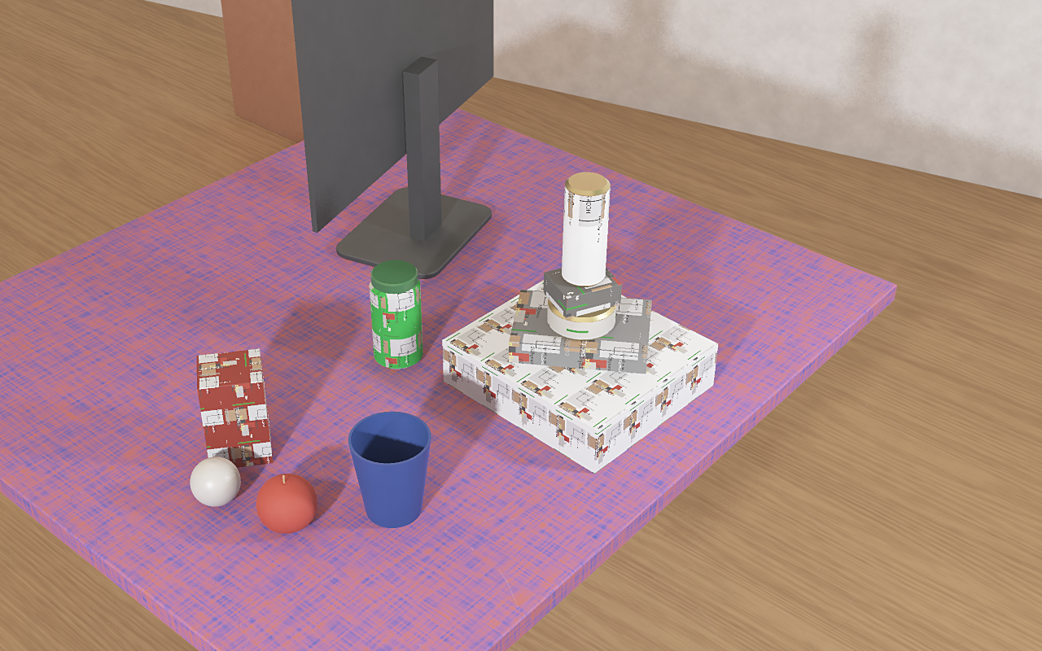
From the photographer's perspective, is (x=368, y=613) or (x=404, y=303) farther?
(x=404, y=303)

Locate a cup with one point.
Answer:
[391, 482]

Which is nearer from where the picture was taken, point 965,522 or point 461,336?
point 461,336

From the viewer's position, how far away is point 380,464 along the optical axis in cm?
143.6

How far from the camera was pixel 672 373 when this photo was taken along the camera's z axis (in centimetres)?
163.7

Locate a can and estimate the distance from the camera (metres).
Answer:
(585, 229), 1.561 metres

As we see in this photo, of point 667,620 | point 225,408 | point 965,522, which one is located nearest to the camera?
point 225,408

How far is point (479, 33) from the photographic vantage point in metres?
2.046

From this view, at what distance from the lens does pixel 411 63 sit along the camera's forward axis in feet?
6.109

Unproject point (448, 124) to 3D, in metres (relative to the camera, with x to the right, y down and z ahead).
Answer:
(-0.126, -0.350, 2.322)

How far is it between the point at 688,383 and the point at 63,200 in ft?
8.017

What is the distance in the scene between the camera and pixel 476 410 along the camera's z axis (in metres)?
1.682

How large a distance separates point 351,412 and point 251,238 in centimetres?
45.3

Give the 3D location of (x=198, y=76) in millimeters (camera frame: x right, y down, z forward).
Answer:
(-1030, -796, 4244)

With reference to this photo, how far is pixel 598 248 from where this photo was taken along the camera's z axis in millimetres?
1583

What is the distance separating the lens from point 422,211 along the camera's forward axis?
1.961m

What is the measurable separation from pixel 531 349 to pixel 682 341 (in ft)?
0.661

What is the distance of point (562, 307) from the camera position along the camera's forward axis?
1.612 metres

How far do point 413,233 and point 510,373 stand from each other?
1.420ft
